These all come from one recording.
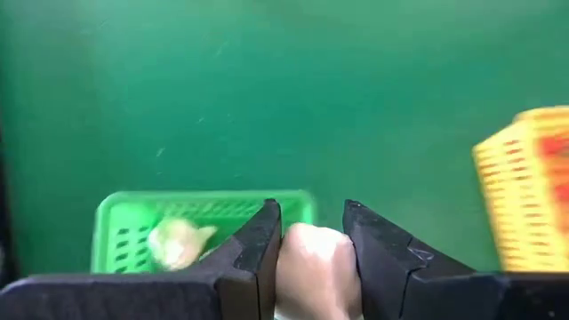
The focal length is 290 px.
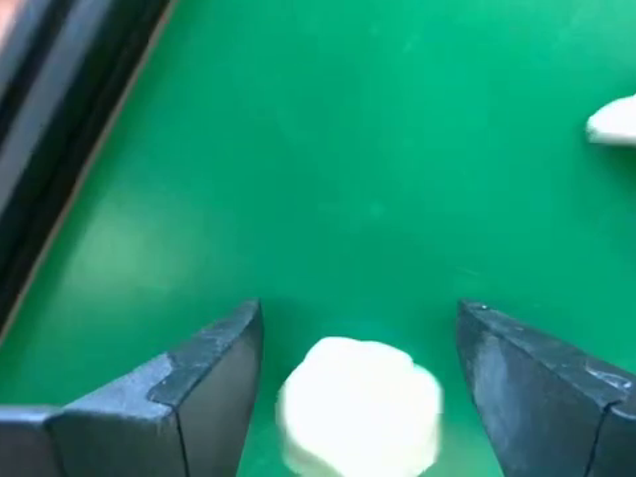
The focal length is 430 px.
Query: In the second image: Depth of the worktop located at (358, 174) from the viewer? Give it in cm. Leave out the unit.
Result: 11.9
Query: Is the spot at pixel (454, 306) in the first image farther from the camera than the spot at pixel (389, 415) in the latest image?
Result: nope
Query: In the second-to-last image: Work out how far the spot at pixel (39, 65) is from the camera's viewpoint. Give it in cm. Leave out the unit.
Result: 21.3
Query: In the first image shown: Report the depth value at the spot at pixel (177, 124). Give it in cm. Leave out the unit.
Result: 22.6
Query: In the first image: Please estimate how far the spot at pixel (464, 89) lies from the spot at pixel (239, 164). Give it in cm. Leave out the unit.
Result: 24.0
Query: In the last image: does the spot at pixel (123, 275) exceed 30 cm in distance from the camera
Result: nope
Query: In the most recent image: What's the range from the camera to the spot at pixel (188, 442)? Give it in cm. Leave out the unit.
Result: 6.2
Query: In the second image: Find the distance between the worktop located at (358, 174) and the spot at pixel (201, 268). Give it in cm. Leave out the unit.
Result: 5.1
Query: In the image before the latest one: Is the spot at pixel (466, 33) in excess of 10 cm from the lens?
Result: yep
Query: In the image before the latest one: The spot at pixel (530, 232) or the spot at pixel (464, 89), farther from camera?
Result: spot at pixel (464, 89)
